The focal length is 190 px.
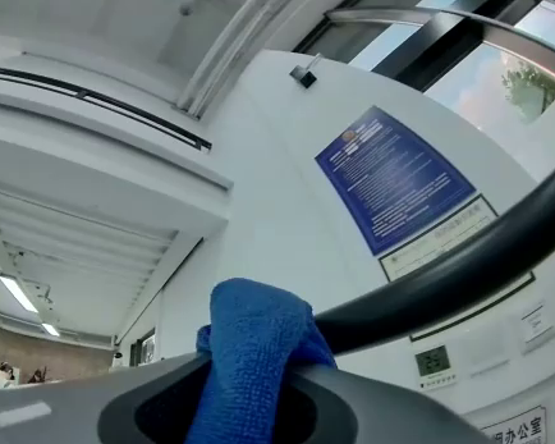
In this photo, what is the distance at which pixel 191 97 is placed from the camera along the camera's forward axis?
2483 millimetres

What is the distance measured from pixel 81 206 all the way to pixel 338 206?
164.5 cm

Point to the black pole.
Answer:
(489, 241)

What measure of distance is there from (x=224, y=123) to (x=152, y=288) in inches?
77.99

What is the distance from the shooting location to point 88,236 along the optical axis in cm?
117.5

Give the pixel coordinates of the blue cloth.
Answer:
(246, 407)

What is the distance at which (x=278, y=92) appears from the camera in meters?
1.257

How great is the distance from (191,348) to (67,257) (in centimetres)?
169.2

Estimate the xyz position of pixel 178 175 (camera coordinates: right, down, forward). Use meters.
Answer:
(-0.582, -0.298, 1.073)

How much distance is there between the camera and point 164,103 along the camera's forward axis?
7.938 ft

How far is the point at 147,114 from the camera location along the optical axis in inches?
62.81

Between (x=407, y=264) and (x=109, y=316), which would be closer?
(x=407, y=264)

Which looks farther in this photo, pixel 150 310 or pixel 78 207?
pixel 150 310

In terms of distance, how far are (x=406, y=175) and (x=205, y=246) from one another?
119.4cm

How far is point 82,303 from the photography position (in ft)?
6.073

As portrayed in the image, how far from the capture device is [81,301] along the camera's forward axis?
5.923 feet

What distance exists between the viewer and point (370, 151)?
0.603 m

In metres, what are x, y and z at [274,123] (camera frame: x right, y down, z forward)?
(-0.003, -0.588, 1.138)

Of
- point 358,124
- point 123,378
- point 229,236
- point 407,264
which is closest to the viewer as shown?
point 123,378
